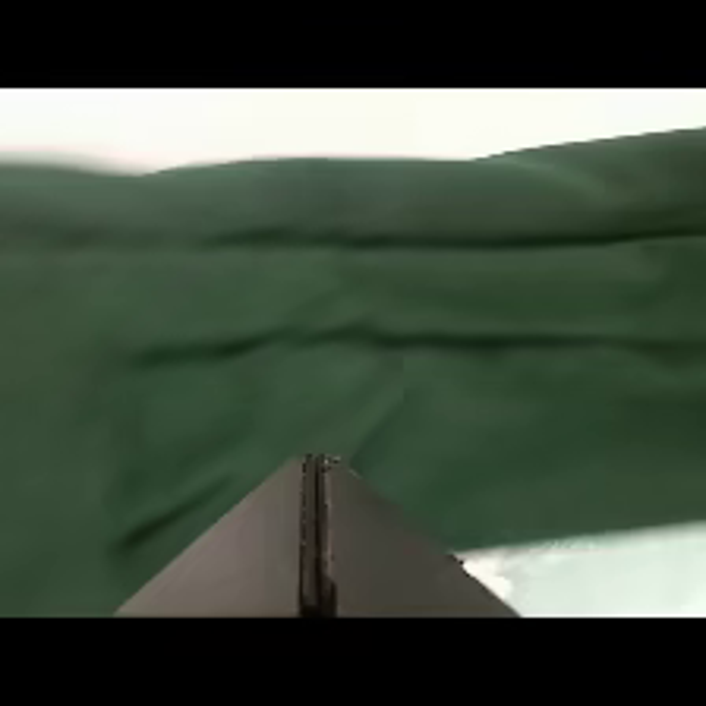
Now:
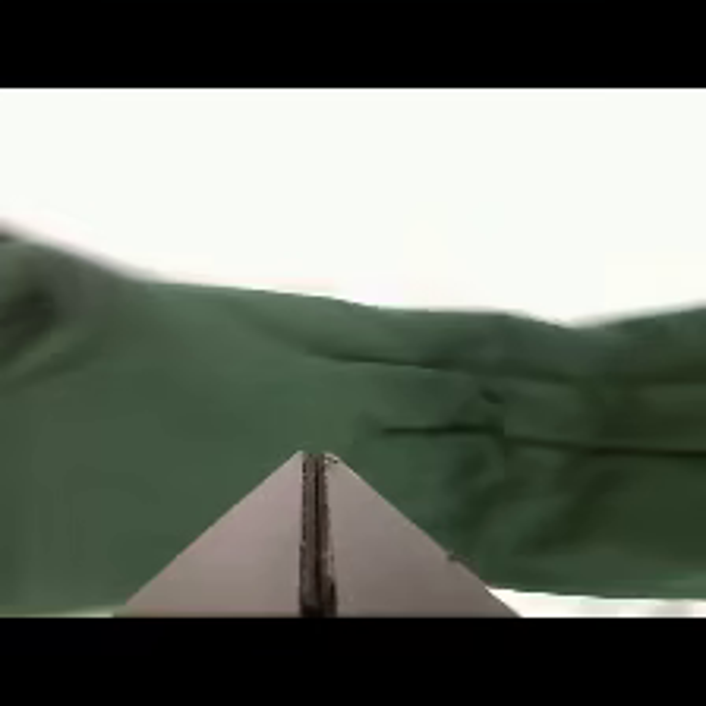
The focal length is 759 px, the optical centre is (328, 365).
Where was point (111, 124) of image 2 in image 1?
out of view
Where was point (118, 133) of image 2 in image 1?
out of view
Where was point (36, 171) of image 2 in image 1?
out of view
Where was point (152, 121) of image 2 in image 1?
out of view
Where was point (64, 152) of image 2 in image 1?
out of view
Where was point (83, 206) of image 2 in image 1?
out of view
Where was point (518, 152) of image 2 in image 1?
[486, 138]
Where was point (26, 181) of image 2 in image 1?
out of view
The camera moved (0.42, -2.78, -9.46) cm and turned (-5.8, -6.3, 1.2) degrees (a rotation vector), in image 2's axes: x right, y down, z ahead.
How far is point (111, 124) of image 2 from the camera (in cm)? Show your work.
Match in image 1: out of view, so can't triangulate
Depth ~ 33.1 cm
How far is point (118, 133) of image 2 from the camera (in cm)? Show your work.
Match in image 1: out of view, so can't triangulate
Depth ~ 33.3 cm
